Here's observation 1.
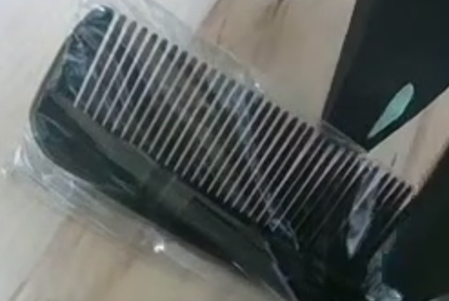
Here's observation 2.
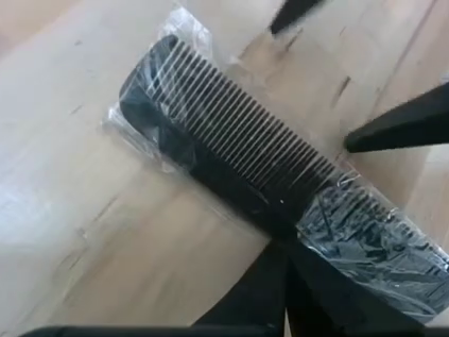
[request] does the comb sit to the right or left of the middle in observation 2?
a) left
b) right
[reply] b
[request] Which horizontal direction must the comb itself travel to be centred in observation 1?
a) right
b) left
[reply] a
